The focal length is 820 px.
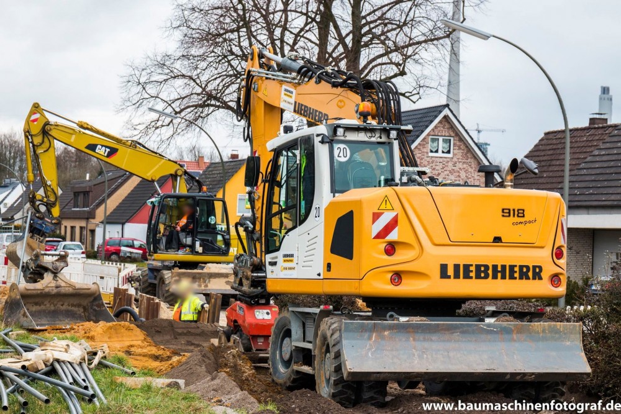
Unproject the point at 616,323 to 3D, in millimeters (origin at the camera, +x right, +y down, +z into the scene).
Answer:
(3539, 1348, 9484)

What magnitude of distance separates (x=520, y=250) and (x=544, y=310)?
1.07 meters

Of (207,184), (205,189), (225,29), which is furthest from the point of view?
(207,184)

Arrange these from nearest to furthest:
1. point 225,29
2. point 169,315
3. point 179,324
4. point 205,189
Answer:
point 179,324, point 169,315, point 205,189, point 225,29

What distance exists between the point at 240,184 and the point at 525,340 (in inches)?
1729

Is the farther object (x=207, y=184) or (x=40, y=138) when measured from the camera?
(x=207, y=184)

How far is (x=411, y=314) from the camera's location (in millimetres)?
8781

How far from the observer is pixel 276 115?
12.8 m

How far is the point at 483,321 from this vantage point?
28.0 ft

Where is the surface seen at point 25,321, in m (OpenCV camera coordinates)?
(-4.78, 1.92, 13.78)

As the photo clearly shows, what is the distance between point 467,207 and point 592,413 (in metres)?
2.66

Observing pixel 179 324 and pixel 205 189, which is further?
pixel 205 189

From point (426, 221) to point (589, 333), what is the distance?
3.18m

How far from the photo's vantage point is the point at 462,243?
320 inches

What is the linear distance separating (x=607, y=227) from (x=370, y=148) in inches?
693

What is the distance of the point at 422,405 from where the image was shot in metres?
7.85

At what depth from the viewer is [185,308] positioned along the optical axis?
53.2 ft

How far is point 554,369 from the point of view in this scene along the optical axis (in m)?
8.02

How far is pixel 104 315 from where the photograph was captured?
48.6ft

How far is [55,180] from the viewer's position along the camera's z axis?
18844 millimetres

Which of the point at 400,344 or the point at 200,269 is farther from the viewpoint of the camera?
the point at 200,269

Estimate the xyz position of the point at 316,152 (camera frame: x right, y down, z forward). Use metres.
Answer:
(0.06, -0.60, 8.96)

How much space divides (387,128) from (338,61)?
19110mm
